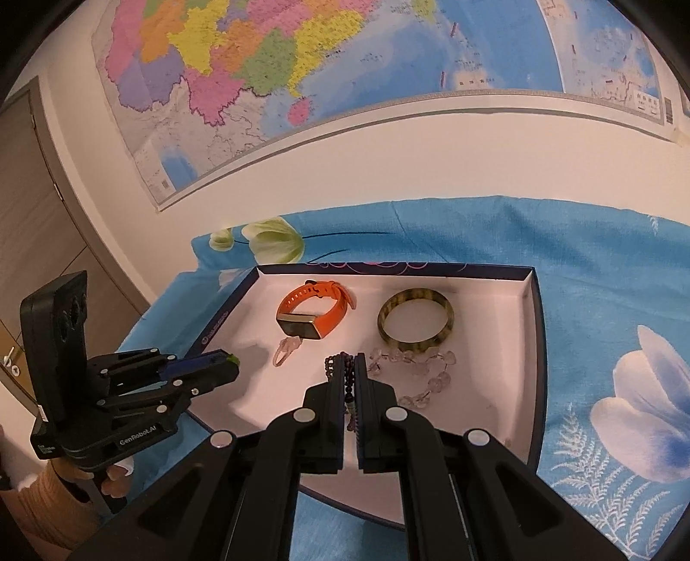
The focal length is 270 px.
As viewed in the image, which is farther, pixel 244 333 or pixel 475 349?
pixel 244 333

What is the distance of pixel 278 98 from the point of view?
0.775 feet

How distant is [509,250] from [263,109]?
0.324 m

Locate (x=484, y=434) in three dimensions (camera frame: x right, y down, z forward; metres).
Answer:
(0.041, 0.041, 0.064)

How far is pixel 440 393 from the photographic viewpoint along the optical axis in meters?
0.160

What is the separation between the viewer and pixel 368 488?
12.9 centimetres

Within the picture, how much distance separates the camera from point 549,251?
0.671 feet

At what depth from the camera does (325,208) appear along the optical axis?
13.16 inches

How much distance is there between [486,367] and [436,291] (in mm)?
77

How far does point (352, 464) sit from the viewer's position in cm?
14.4

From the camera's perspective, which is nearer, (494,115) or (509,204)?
(494,115)

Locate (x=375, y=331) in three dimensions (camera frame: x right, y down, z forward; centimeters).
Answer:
(2.4, 2.7, 21.7)

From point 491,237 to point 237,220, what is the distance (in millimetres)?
399

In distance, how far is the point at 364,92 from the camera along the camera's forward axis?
204 mm

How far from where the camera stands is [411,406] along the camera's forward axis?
159 millimetres

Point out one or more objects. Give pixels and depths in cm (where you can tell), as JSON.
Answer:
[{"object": "purple beaded bracelet", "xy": [350, 377]}, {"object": "white tray", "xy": [532, 345], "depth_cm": 14.5}]

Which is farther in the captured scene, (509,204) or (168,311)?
(168,311)

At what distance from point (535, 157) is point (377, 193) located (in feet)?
0.600
